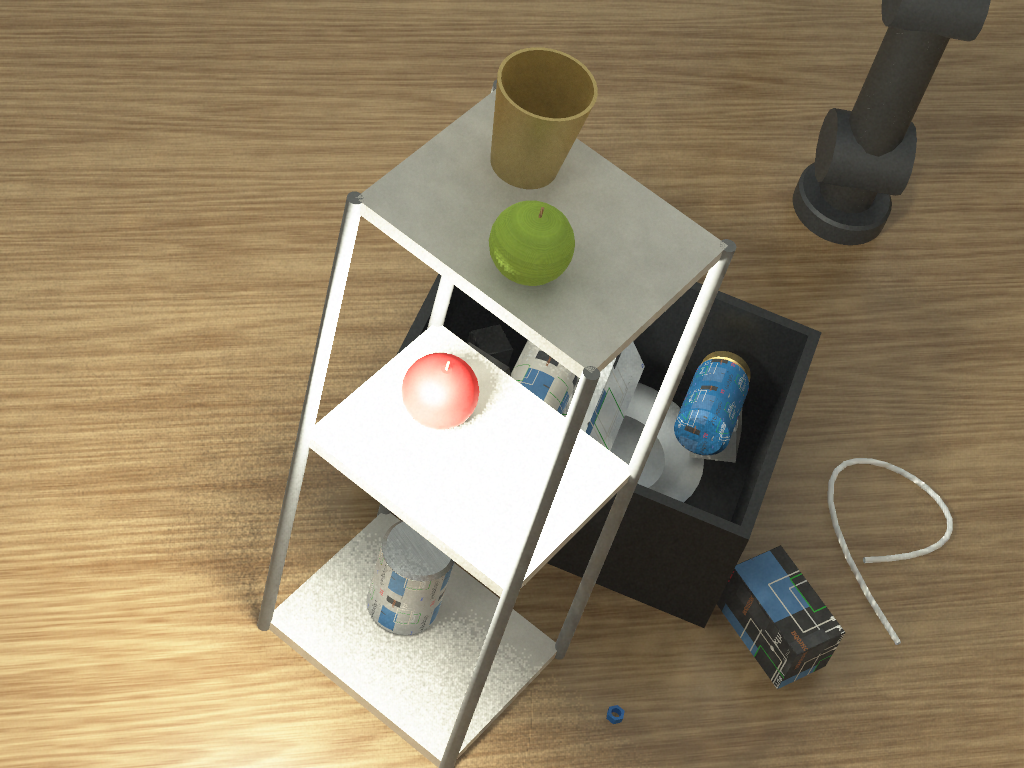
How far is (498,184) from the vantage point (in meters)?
1.816

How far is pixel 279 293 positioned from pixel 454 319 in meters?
0.200

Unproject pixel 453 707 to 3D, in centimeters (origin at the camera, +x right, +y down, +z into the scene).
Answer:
(-5.8, 32.2, 224.6)

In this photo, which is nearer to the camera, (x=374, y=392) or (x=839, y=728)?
(x=374, y=392)

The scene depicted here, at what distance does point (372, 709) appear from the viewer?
2234 millimetres

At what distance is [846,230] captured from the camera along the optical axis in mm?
2739

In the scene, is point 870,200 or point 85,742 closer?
point 85,742

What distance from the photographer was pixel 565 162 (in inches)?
72.68

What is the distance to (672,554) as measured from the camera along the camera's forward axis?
230.7 centimetres

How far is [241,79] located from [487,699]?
886 mm

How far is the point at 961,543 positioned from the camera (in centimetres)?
251.8

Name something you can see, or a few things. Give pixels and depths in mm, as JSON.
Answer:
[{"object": "jar", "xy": [713, 403], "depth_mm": 2379}, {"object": "cup", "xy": [543, 94], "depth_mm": 1817}]

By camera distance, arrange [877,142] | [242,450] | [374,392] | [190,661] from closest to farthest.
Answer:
[374,392] < [190,661] < [242,450] < [877,142]

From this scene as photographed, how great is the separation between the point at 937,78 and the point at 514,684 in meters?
1.149

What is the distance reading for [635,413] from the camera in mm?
2527

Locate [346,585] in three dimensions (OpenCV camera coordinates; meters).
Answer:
(-0.169, 0.206, 2.308)

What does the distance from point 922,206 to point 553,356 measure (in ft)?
3.998

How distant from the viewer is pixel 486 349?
250.0 cm
